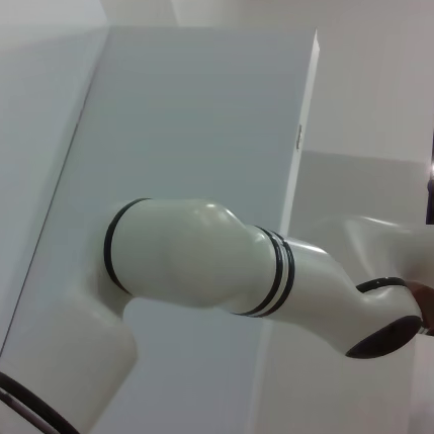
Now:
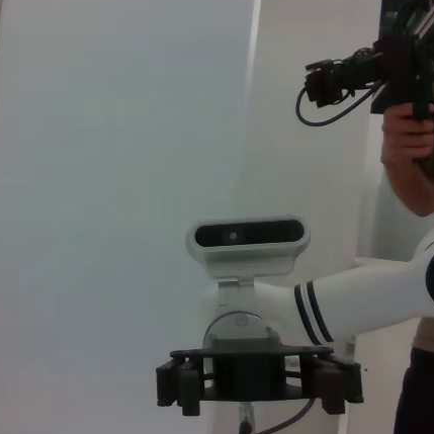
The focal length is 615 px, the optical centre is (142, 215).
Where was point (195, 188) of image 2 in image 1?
[219, 363]
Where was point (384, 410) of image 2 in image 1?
out of view
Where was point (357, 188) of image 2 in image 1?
[407, 405]
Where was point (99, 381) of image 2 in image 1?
out of view
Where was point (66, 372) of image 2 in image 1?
out of view
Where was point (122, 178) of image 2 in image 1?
[147, 344]
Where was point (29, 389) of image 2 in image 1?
out of view
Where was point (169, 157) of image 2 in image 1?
[195, 328]
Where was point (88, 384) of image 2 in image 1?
out of view
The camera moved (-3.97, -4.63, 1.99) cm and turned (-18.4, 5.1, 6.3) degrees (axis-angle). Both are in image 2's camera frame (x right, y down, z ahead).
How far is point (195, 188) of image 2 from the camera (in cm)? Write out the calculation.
Same point in image 1: (219, 363)
Lens distortion: small
With the camera's turn undone = (219, 363) rotated by (18.4, -5.1, -6.3) degrees = (167, 156)
Parallax in y = 156 - 188 = -32 px
Pixels from centre = 156 - 215 = -59 px
Depth = (focal length × move down - pixels from centre × move ahead) / parallax = (615 × (-4.63) - (-59) × 1.99) / (-32) = (-2847.45 - (-117.41)) / (-32) = -2730.04 / (-32) = 85.3 cm
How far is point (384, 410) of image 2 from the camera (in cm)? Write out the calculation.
Same point in image 1: out of view, so can't triangulate
Depth by eye ≈ 147.9 cm
